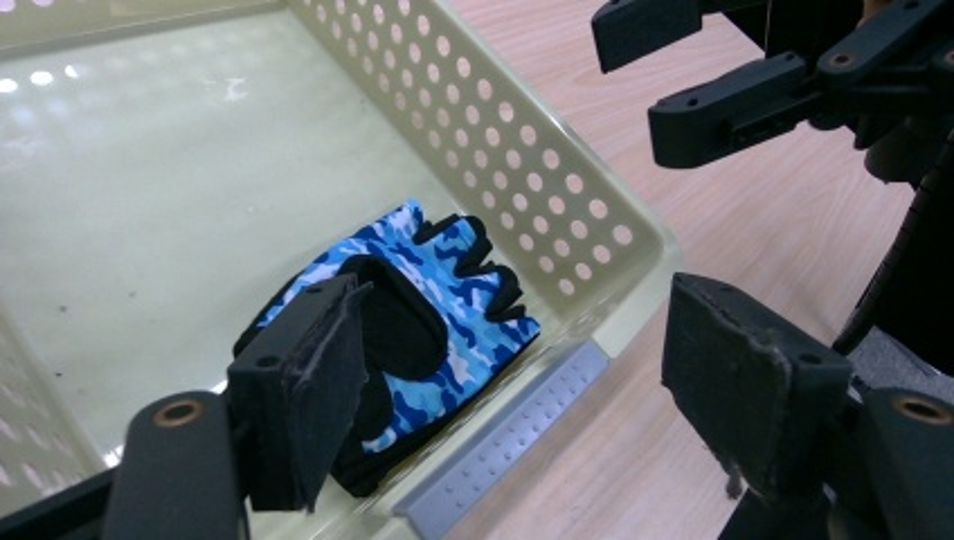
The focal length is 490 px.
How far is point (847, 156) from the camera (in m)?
0.46
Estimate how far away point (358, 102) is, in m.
0.28
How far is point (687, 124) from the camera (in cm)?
13.7
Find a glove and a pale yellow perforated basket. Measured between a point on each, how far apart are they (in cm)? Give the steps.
Glove: at (446, 327), depth ≈ 20.8 cm
Pale yellow perforated basket: at (223, 127), depth ≈ 24.8 cm
Difference across the image ≈ 15.2 cm
Depth difference = 24.8 − 20.8 = 4.0 cm
Total distance = √(difference across the image² + depth difference²) = √(15.2² + 4.0²) = 15.7 cm
